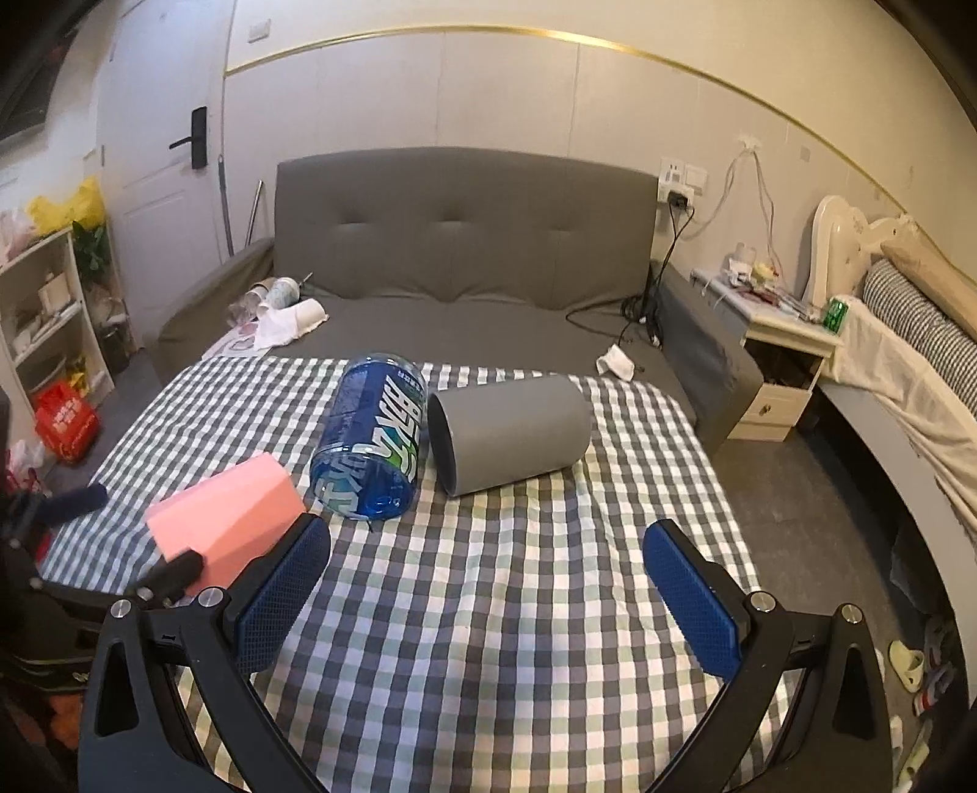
Query: Before I do anything, I need to know how wide the grey cup is. Report lengths in millimetres.
Result: 68
Query: Tell me which of the grey cup and the grey sofa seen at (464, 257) is more distant from the lens.
Result: grey sofa
Query: How far off is the bedside table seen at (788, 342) from the grey sofa? Report lengths in millimetres.
Result: 1017
Query: How long is the grey cup in reality? Report lengths in millimetres.
Result: 119
Query: Which is farther from the spot the photo was taken from, the blue plastic bottle or the bedside table?
Result: bedside table
